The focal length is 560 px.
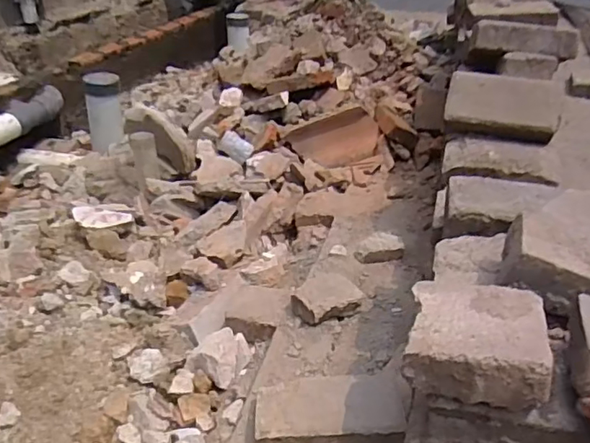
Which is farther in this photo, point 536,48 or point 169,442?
point 536,48

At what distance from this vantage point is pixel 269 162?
1.573m

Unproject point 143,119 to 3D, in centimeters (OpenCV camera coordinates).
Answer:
(-45.0, -30.3, 166.4)

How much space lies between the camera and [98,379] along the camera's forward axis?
0.962 metres

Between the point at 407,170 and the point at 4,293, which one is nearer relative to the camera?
the point at 4,293

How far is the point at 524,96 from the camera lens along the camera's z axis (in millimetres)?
1079

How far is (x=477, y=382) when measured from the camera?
0.463 metres

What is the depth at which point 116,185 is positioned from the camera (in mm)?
1733

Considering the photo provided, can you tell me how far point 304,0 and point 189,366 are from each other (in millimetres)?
1543

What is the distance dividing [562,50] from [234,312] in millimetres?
855

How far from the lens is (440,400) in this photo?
1.635ft

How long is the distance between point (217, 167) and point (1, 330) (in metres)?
0.696

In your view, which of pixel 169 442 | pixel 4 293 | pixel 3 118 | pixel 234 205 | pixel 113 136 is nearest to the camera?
pixel 169 442

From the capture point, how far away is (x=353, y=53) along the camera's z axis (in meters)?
1.912

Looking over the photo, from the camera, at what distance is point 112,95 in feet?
6.512

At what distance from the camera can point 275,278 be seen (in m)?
1.280

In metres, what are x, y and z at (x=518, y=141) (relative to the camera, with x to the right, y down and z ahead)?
(0.438, -0.157, 1.099)

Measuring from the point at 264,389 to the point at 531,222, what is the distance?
471 millimetres

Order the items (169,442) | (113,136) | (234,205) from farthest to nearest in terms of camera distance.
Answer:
1. (113,136)
2. (234,205)
3. (169,442)

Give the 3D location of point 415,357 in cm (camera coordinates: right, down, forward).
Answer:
(10.1, 11.4, 47.2)

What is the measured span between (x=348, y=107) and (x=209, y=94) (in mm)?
574

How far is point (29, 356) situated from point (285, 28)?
144.9 centimetres

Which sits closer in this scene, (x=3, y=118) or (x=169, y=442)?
(x=169, y=442)
